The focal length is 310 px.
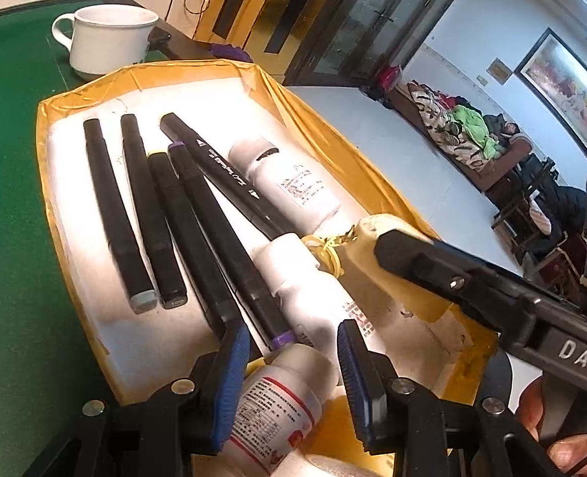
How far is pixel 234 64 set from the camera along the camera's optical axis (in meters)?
0.226

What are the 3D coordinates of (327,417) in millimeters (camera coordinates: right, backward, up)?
(15, -115, -76)

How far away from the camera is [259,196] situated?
18.9cm

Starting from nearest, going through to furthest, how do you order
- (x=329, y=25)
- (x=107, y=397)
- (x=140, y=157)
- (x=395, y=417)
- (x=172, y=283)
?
(x=395, y=417), (x=107, y=397), (x=172, y=283), (x=140, y=157), (x=329, y=25)

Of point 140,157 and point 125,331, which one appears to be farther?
point 140,157

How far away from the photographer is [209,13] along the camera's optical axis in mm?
1192

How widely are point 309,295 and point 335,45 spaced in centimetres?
284.1

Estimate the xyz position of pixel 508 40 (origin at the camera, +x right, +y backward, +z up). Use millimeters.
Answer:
(2776, -2651, 2595)

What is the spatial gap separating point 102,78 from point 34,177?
79 mm

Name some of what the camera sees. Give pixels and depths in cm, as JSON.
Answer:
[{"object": "bottle", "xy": [274, 415], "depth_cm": 9.6}]

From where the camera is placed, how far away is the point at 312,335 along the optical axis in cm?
13.8

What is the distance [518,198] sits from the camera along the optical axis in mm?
2551

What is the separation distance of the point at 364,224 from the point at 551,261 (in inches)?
134.22

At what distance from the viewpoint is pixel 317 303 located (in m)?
0.140

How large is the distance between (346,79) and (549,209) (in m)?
2.532

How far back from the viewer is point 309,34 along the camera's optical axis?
6.552ft

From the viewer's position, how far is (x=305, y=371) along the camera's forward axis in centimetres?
11.3

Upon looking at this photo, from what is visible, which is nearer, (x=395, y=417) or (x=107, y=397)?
(x=395, y=417)
